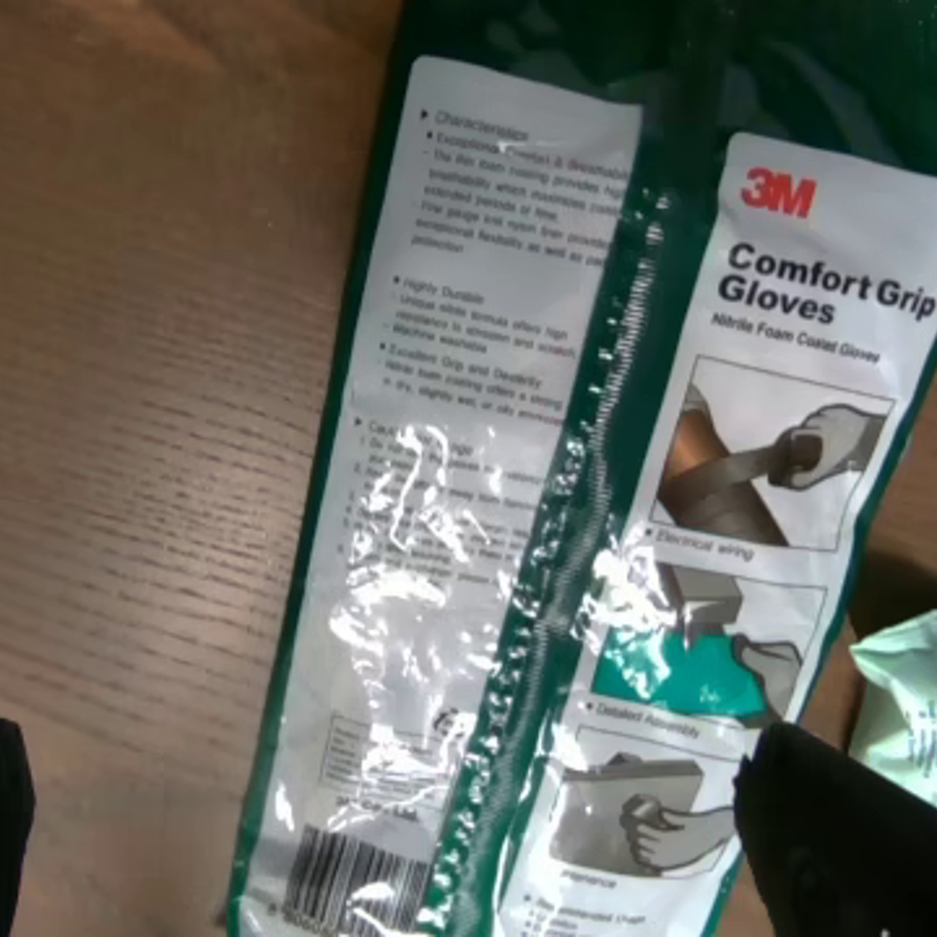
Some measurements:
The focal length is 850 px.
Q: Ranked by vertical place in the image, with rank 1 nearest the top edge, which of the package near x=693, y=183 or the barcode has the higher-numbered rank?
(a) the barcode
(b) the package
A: a
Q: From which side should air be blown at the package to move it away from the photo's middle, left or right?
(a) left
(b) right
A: a
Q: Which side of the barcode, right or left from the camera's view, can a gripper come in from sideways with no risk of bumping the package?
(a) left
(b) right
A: a
